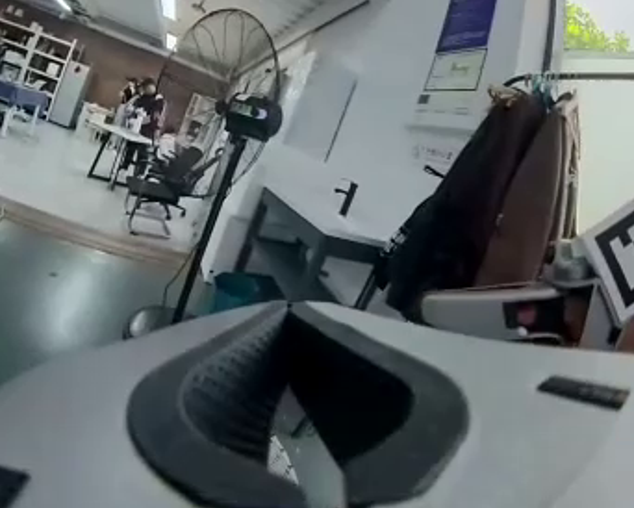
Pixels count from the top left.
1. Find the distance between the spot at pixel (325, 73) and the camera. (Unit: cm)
Its depth is about 158.9 cm.
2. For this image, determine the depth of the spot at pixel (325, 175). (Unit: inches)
It's roughly 70.3 in from the lens.
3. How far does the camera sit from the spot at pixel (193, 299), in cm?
It's about 153.4 cm away.
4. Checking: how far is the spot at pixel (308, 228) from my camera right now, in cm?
Approximately 109.1 cm.
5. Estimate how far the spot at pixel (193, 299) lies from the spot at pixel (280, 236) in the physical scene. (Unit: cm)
roughly 65.1 cm
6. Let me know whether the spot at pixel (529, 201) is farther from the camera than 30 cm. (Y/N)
Y.
